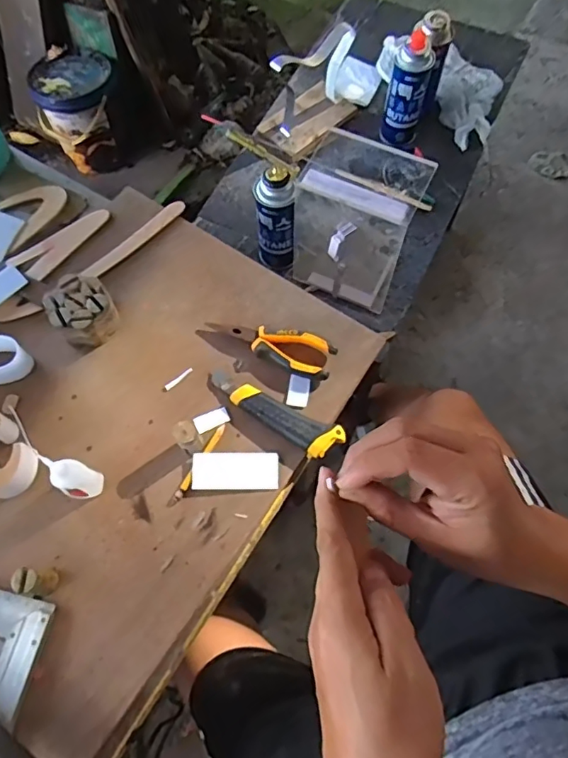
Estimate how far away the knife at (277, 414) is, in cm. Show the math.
Opposite edges: (209, 380), (344, 442)
Physical span parallel to the image plane ≈ 16.9 cm
Apparent span = √((344 - 209)² + (442 - 380)²) = 149 px
Focal length ≈ 530 px
Depth = focal length · physical span / apparent span = 530 · 16.9 / 149 = 60.1 cm
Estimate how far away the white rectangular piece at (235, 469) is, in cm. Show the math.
Opposite edges: (191, 471), (279, 471)
Physical span parallel to the image plane ≈ 9.6 cm
Apparent span = 279 - 191 = 88 px
Depth = focal length · physical span / apparent span = 530 · 9.6 / 88 = 57.8 cm
